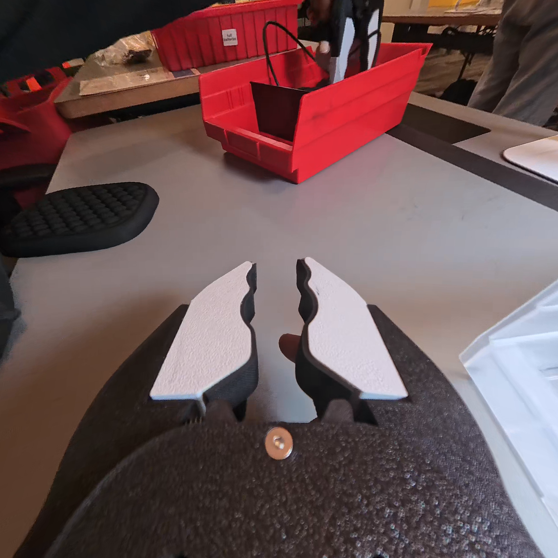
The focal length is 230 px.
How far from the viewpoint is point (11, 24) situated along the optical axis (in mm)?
184

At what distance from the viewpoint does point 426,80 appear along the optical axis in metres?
2.965

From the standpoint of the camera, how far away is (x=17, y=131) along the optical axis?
0.519 metres

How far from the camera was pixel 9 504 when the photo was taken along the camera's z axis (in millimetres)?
134

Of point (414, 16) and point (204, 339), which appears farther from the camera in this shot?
point (414, 16)

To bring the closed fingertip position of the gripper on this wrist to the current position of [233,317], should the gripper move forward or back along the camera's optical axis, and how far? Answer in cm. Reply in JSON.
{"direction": "back", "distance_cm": 5.6}

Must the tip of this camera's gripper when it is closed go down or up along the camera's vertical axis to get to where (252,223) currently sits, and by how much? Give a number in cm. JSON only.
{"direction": "up", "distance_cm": 5.8}

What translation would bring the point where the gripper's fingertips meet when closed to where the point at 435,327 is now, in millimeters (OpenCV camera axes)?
(120, 46, 35)

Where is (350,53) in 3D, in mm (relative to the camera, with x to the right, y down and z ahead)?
(120, -381, 396)

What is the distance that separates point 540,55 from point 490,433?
1.418m

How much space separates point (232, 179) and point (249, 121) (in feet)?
0.499

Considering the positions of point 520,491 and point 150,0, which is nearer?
point 520,491

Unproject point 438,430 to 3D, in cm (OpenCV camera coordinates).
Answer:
(3.8, 3.6, 5.5)

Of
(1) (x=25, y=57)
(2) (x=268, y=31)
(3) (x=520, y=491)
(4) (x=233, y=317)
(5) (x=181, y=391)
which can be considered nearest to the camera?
(5) (x=181, y=391)

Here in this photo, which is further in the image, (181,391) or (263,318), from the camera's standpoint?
(263,318)

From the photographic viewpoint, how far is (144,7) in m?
0.236

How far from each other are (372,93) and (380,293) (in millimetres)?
284

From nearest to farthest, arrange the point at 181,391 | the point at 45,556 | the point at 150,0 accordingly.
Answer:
the point at 45,556 → the point at 181,391 → the point at 150,0

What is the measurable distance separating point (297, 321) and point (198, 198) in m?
0.235

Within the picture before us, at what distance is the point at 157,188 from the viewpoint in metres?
0.355

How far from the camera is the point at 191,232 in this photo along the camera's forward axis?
27.9cm

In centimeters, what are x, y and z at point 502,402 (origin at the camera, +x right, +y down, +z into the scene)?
(11.6, 6.4, 12.1)

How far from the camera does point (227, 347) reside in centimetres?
7.6

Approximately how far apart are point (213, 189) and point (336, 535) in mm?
360

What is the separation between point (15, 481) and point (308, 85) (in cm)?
64.1

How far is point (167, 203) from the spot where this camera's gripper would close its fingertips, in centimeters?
25.6

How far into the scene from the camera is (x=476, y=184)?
0.951ft
